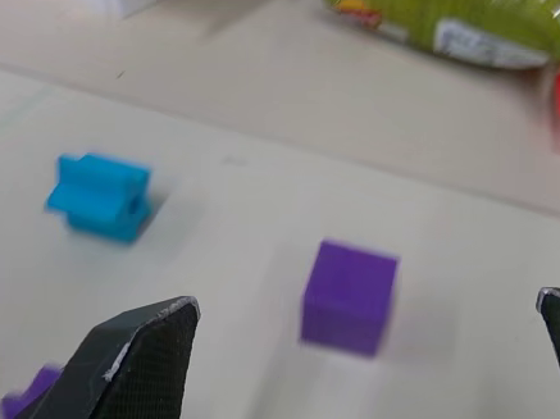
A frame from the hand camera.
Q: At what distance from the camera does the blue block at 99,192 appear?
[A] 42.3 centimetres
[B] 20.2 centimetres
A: [B]
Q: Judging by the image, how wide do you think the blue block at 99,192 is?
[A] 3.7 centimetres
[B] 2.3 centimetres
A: [A]
